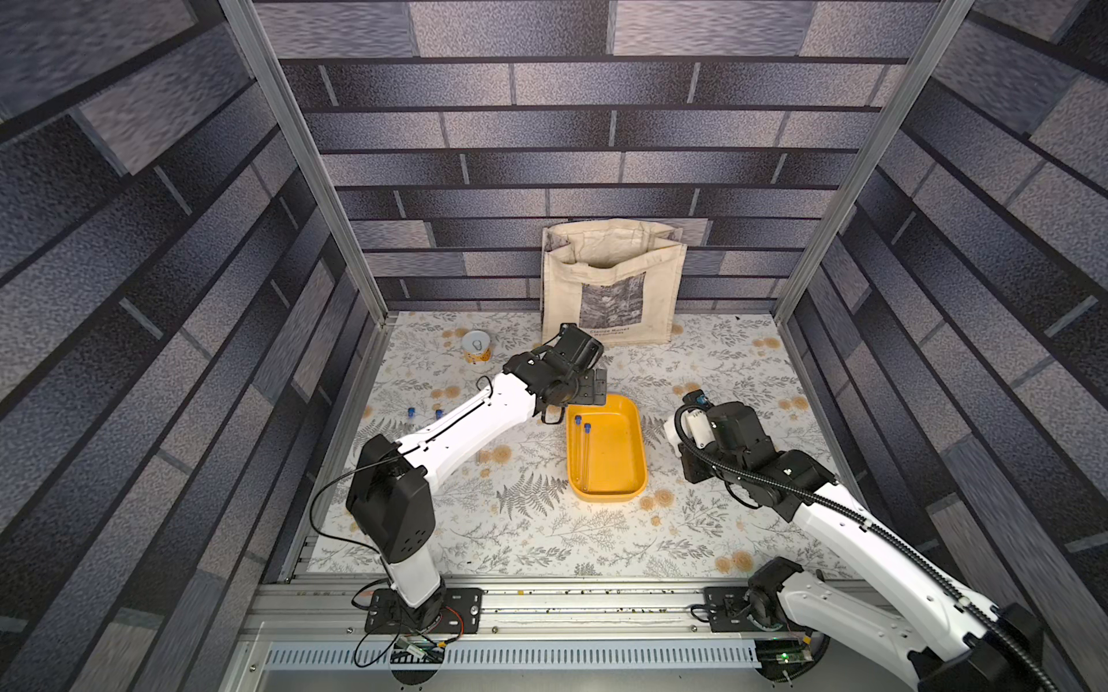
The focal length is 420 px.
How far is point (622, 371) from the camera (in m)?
1.111
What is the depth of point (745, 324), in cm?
121.4
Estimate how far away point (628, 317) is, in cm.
107.2
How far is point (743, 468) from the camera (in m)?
0.606
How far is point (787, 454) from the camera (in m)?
0.573
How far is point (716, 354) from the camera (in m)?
1.144
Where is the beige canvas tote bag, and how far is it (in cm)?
(610, 282), 95.0 cm
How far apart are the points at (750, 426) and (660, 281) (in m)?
0.512
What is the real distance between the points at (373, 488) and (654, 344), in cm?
84.5
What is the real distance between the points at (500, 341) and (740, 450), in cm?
73.0
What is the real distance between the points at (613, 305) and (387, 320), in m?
0.686
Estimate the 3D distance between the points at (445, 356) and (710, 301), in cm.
79.1
